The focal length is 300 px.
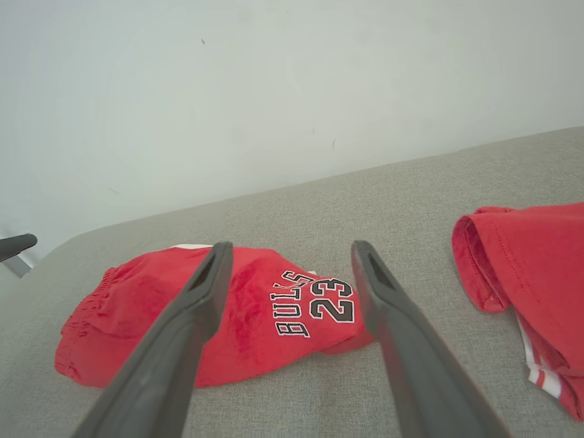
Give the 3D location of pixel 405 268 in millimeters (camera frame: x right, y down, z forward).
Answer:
(104, 46, 272)

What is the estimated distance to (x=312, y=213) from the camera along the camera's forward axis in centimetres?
39.2

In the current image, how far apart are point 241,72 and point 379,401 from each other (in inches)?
21.76

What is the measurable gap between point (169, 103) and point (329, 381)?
595 mm

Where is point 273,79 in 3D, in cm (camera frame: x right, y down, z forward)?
(-3.5, -25.8, 55.2)

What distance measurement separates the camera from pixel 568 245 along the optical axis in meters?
0.197

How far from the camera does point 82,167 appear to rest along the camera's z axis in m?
0.738

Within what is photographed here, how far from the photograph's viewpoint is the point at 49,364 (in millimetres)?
322

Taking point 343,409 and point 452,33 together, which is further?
point 452,33

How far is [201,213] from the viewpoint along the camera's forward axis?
503 mm

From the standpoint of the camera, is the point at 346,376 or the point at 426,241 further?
the point at 426,241

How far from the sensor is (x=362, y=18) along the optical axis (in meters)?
0.477

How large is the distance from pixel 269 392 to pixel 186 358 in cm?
18.7

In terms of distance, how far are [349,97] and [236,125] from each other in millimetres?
232

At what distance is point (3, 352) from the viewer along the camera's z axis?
369 millimetres

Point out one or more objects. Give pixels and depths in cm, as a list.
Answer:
- shorts [126,304]: 24.8 cm
- jersey [583,267]: 18.9 cm

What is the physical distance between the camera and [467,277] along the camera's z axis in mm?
235

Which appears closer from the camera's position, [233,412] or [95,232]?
[233,412]
